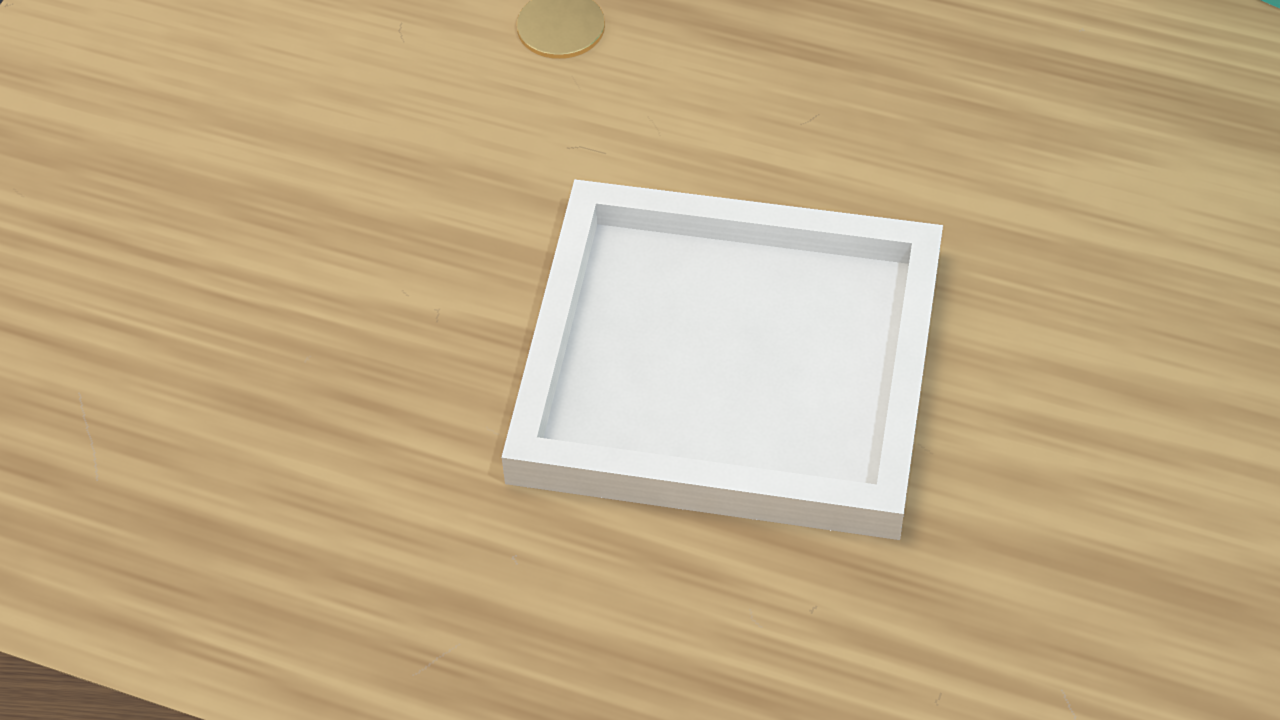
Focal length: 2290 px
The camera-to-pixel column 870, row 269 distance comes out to 56.0 cm.
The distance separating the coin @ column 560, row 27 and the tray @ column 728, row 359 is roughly 11.9 cm.
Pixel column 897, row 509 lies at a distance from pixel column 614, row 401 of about 7.4 cm.
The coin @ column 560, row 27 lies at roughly 61.3 cm from the camera.
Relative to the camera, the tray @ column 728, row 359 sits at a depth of 54.5 cm.
